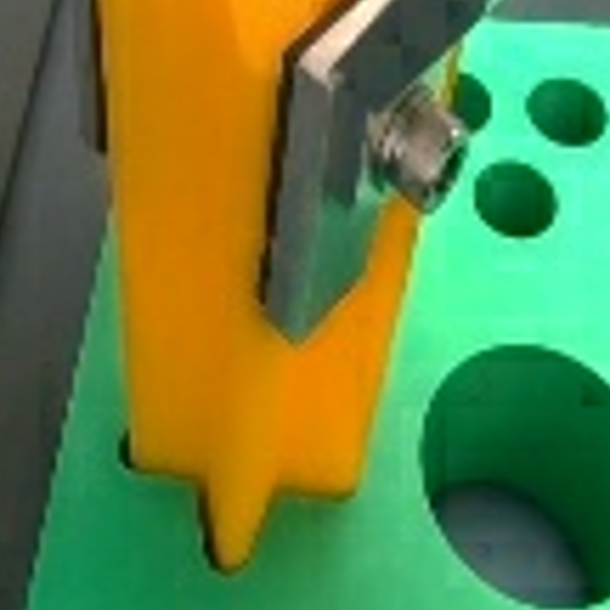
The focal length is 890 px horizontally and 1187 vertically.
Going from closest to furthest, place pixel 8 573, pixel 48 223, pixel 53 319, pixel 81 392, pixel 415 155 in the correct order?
1. pixel 415 155
2. pixel 81 392
3. pixel 8 573
4. pixel 53 319
5. pixel 48 223

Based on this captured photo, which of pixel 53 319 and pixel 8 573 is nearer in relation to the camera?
pixel 8 573

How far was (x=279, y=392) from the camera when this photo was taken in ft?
0.563

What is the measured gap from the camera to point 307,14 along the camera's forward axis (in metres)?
0.125

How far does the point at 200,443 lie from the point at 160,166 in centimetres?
5.7

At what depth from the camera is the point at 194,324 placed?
0.160 m

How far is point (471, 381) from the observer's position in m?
0.228

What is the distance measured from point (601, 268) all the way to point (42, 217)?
18.0 centimetres

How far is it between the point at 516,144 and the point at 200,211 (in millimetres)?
134

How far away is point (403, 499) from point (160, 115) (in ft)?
0.310

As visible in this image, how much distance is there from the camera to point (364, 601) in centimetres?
18.8

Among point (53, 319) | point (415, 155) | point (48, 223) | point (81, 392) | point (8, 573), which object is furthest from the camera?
point (48, 223)

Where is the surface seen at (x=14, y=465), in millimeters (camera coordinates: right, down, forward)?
(-87, 36, 254)

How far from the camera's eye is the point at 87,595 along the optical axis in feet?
0.602

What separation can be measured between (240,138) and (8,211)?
194mm

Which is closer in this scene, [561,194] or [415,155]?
[415,155]

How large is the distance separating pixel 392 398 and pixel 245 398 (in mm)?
55

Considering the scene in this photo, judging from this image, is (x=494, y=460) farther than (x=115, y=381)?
Yes

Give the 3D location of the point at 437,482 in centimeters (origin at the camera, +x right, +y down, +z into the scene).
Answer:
(3.5, 3.6, 24.5)

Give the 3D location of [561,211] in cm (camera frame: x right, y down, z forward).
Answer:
(6.4, -1.7, 24.1)

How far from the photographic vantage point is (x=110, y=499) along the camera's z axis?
193 mm

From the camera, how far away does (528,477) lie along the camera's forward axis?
252 mm

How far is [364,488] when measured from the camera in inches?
7.90
